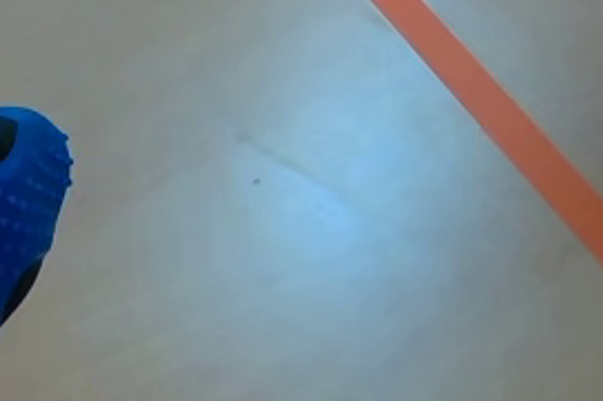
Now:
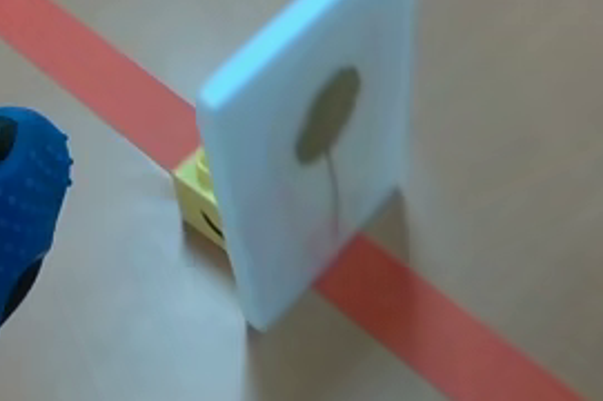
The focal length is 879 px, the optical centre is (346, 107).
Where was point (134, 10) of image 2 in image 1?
out of view
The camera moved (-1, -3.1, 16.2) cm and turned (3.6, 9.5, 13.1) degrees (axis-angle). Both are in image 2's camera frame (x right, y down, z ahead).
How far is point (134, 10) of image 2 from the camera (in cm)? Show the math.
Same point in image 1: out of view, so can't triangulate
Depth by eye ~ 26.6 cm
